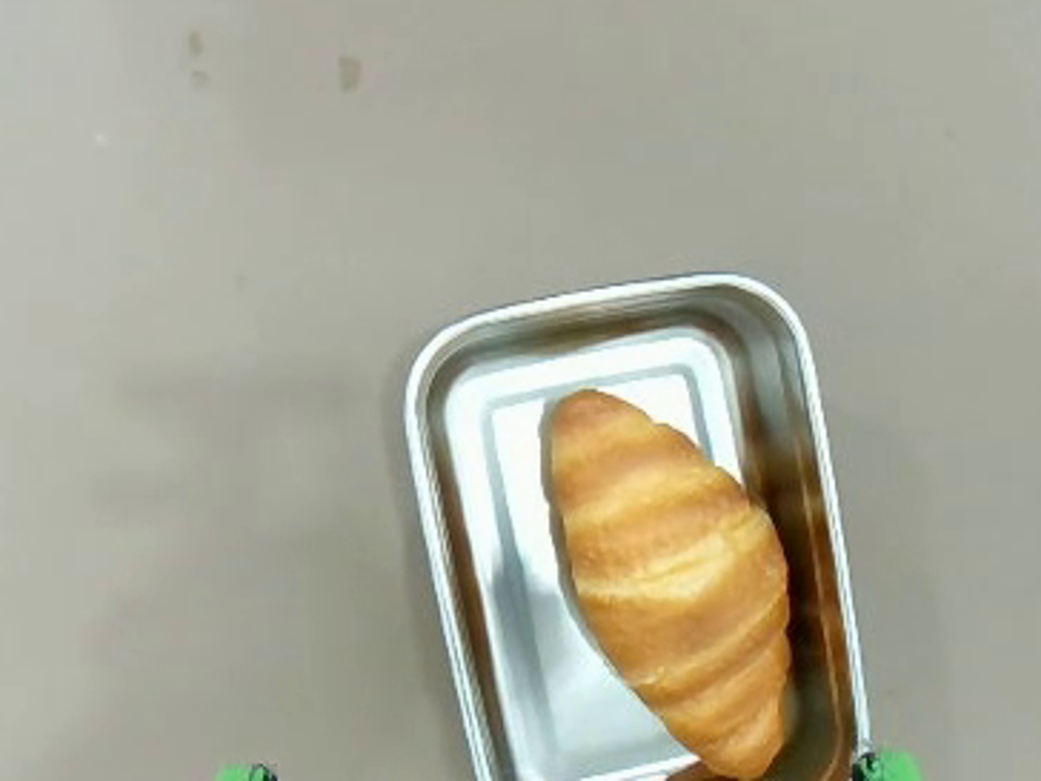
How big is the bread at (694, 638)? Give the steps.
Actual size ≈ 13.0 cm
Edge pixels: (638, 410), (729, 776)
Apparent size = sqrt((729 - 638)^2 + (776 - 410)^2) = 377 px
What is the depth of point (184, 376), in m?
0.352
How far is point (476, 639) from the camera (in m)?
0.363
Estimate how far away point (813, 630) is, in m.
0.338
